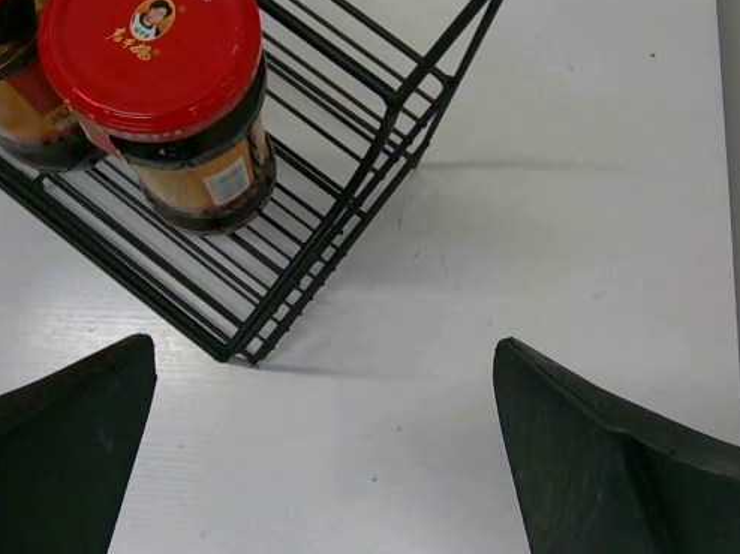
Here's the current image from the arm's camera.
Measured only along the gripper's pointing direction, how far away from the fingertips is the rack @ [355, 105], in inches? 12.7 inches.
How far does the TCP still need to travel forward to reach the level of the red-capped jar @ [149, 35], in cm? 8.5 centimetres.
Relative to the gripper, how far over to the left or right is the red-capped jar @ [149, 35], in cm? Left by 5.3 centimetres.
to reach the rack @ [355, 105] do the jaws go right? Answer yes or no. Yes.
